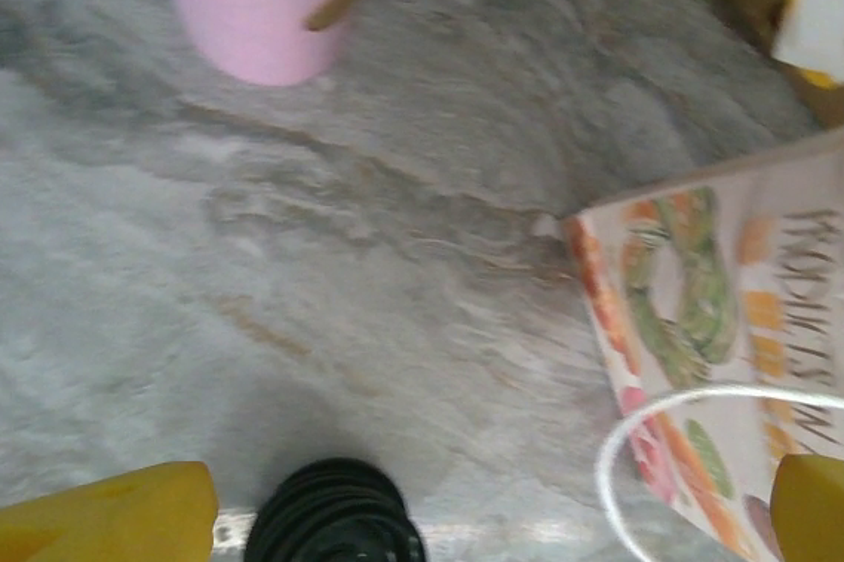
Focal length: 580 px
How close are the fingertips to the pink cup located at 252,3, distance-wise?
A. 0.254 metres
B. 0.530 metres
A
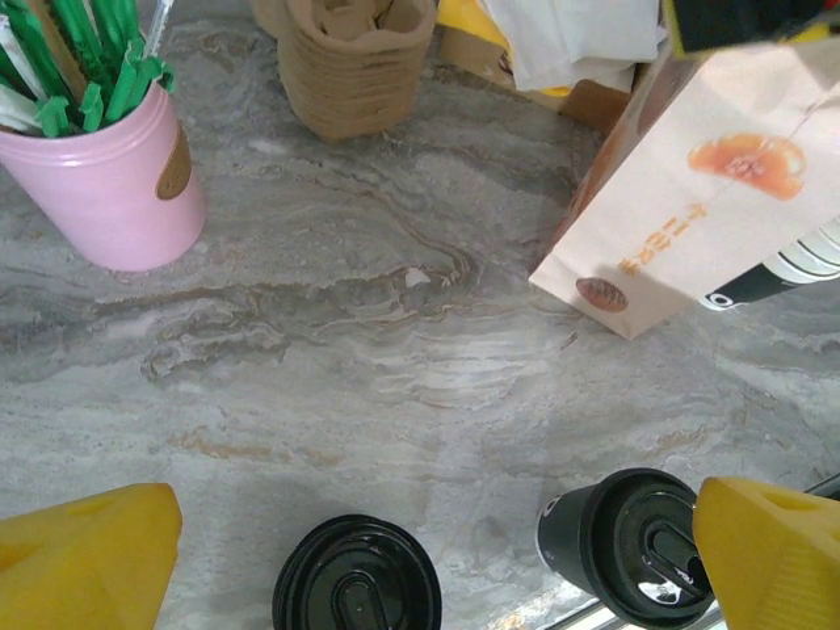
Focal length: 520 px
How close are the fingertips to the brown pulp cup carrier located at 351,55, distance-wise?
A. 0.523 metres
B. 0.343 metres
B
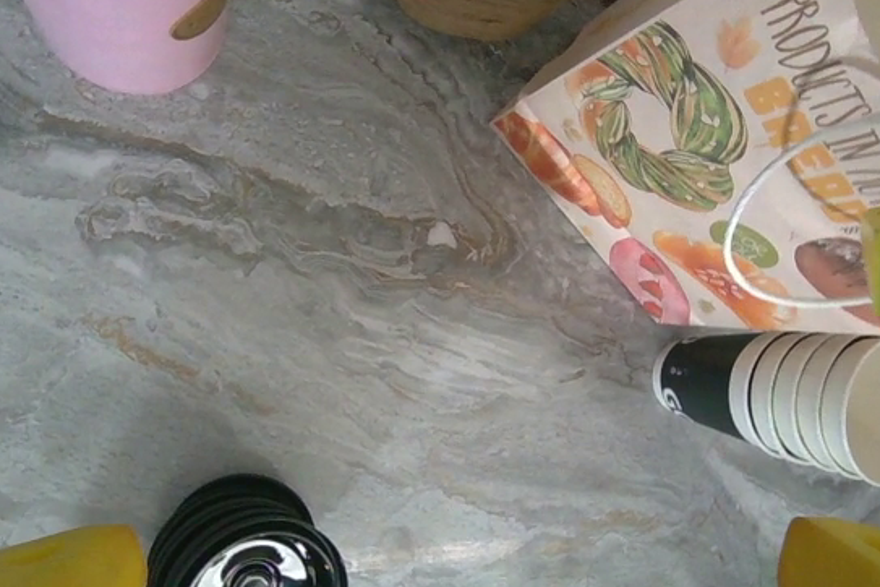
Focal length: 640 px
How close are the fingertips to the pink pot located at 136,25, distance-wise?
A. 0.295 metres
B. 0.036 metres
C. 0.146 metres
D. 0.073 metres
A
